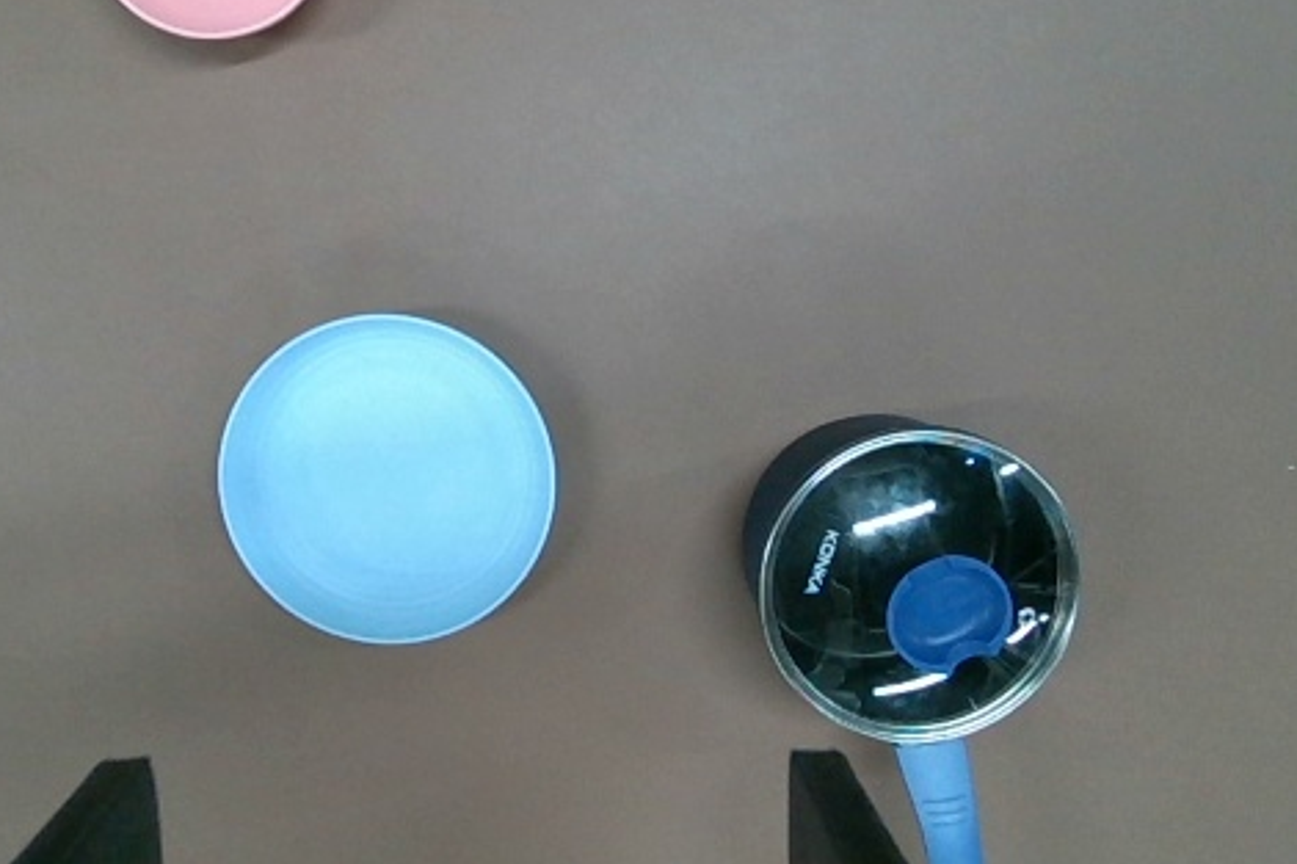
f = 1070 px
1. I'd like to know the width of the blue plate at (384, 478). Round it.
About 20 centimeters
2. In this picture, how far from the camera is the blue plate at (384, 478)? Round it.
About 65 centimeters
